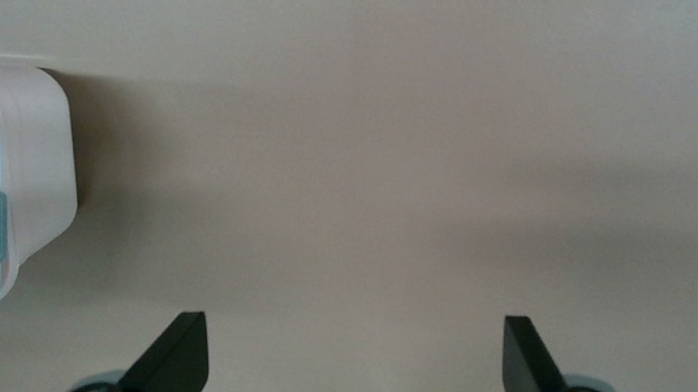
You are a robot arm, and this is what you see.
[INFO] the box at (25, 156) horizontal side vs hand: left
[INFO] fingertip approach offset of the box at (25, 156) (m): 0.30
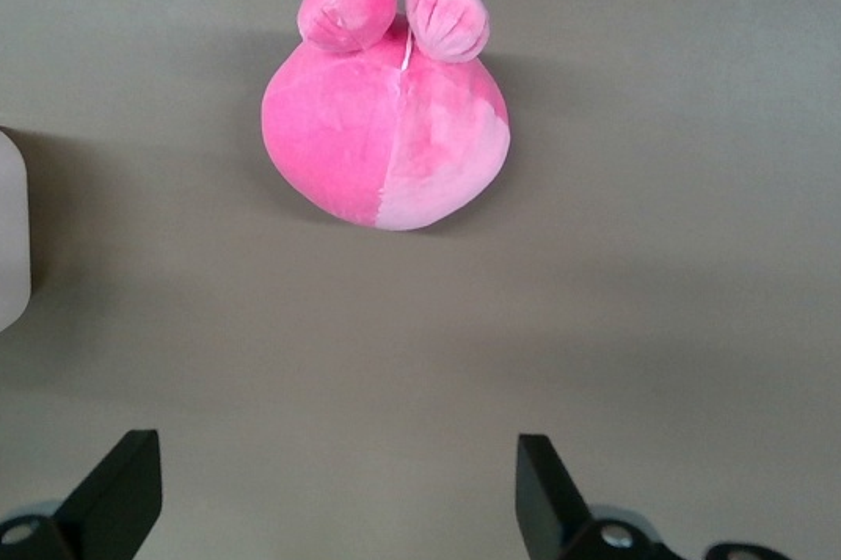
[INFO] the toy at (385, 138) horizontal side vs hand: right
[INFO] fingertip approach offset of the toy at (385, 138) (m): 0.24
